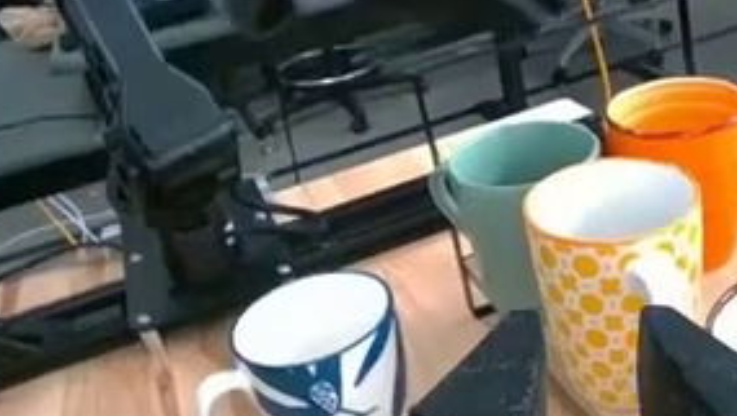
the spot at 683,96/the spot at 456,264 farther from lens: spot at 456,264
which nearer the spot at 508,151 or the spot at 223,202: spot at 508,151
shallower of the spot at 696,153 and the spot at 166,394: spot at 696,153
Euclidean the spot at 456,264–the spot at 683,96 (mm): 244
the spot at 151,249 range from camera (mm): 757
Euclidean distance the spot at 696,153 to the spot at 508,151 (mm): 119
